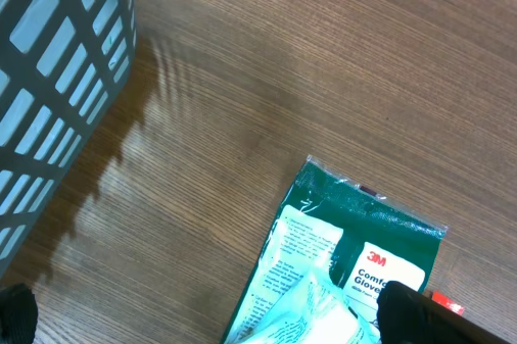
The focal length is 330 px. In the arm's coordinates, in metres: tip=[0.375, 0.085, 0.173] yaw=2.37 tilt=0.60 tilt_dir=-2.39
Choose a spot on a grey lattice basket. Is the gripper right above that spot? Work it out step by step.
Grey lattice basket: pixel (5, 70)
Where the gripper would land: (200, 255)
Error right in the image ≈ -0.075 m
Error up in the image ≈ 0.077 m
Image right, in the arm's axes = (cos(yaw), sin(yaw)) = (cos(2.37), sin(2.37)) = (-0.717, 0.697)
Image up, in the arm's axes = (-sin(yaw), cos(yaw)) = (-0.697, -0.717)
Move = error right × image right + error up × image up = -0.075 × (-0.717, 0.697) + 0.077 × (-0.697, -0.717) = (0.000, -0.107) m
New position = tip + move = (0.375, 0.085) + (0.000, -0.107) = (0.375, -0.022) m
Length of the move = √(0.000² + (-0.107)²) = 0.107 m
Lined up (within 0.02 m)? 0.107 ≥ 0.02, so no
